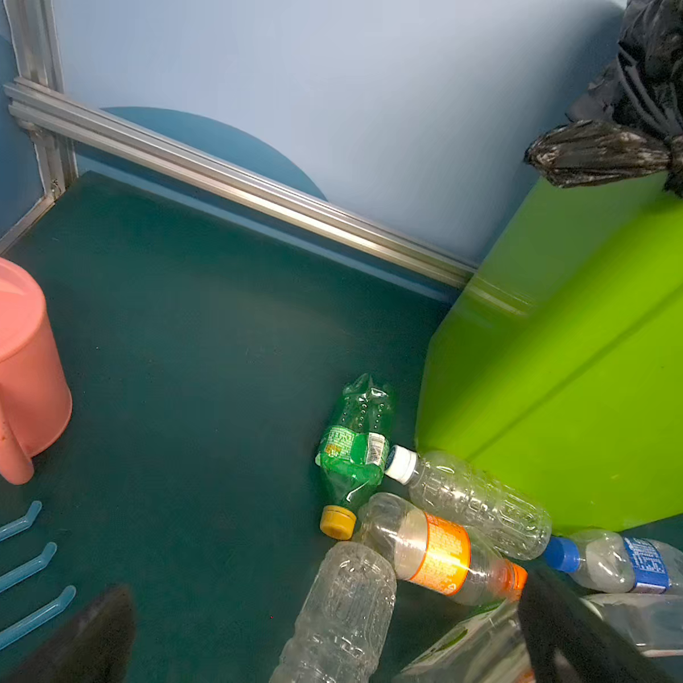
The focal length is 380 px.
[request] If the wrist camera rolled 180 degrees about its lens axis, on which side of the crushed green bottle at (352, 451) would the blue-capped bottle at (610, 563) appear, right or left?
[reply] left
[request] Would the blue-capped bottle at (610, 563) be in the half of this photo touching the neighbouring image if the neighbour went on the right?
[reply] yes
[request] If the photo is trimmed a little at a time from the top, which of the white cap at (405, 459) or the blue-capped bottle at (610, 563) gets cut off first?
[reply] the white cap
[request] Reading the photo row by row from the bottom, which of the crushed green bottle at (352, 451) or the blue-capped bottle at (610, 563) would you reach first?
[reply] the blue-capped bottle
